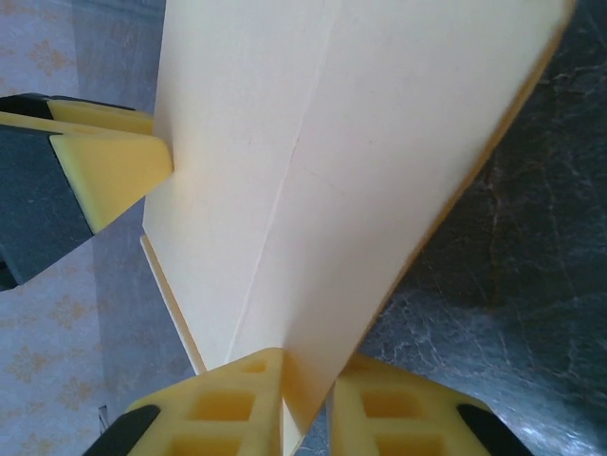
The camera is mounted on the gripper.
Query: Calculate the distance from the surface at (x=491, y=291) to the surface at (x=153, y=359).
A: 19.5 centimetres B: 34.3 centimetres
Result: B
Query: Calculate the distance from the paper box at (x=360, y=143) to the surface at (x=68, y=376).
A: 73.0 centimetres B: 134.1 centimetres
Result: A
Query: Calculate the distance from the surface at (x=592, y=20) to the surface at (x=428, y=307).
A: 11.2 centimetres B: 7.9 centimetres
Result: B
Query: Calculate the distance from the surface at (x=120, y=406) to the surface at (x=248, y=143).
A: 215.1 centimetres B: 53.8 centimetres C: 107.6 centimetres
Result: B
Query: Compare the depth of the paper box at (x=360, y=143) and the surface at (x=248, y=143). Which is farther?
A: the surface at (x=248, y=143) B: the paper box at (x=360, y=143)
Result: A
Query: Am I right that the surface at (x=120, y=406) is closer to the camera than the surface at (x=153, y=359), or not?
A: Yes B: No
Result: B
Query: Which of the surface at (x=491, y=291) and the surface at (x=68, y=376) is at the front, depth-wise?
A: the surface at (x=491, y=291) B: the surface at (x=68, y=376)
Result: A
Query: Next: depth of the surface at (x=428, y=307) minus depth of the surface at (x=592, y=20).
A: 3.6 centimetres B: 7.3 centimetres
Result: A
